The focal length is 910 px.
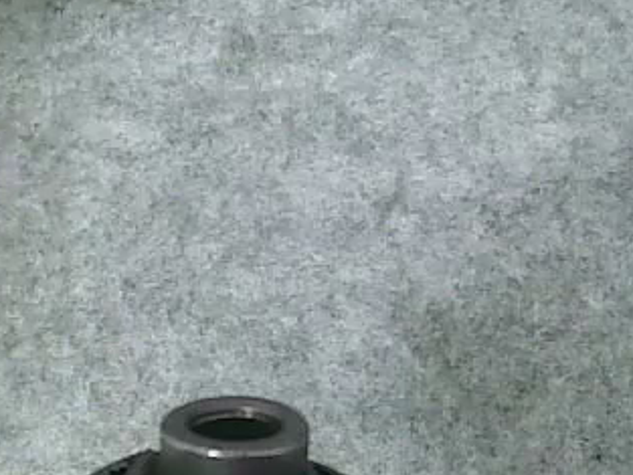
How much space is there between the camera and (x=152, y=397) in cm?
22.8

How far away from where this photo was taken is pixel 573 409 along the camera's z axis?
8.48 inches

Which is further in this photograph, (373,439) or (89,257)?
(89,257)

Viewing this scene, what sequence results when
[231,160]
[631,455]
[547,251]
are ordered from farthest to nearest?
[231,160]
[547,251]
[631,455]

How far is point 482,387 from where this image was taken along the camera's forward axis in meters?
0.220

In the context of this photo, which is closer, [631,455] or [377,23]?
[631,455]

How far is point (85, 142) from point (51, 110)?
1.6 cm

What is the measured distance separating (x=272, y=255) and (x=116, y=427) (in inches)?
2.36

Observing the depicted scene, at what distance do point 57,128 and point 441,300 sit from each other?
0.394 feet

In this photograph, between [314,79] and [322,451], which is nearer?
[322,451]

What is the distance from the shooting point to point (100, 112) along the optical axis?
0.264 metres

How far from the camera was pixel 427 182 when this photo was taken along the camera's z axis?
0.243 metres

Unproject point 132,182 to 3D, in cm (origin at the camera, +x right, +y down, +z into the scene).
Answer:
(-5.1, -1.5, 25.3)

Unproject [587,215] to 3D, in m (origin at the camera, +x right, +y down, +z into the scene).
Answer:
(0.068, -0.005, 0.235)

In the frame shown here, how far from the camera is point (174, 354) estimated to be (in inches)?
9.13

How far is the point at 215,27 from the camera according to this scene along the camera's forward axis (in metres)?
0.271

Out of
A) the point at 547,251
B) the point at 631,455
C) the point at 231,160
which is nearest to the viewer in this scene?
the point at 631,455

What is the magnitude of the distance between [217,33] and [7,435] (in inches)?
5.02

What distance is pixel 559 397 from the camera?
217 mm

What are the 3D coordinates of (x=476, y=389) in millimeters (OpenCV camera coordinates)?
(39, 37, 220)

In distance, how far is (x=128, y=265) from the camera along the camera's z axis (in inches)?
9.59

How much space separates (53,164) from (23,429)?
0.076m

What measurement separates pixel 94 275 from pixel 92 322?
0.043 ft
